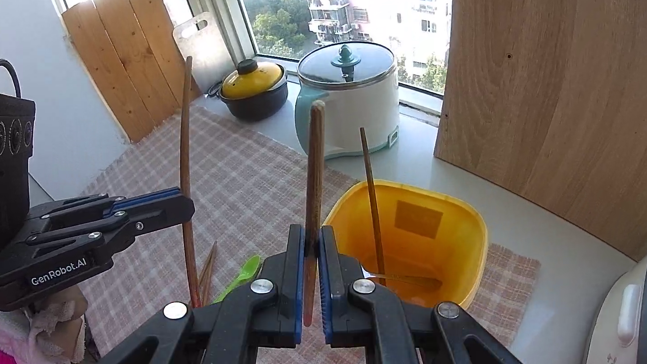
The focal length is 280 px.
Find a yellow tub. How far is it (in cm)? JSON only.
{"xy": [432, 235], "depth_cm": 27.2}
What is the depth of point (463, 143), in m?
0.393
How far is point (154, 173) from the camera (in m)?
0.583
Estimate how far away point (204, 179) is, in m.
0.530
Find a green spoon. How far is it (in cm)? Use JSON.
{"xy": [249, 267], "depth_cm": 37.1}
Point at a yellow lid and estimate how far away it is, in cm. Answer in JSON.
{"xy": [252, 77], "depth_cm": 59.2}
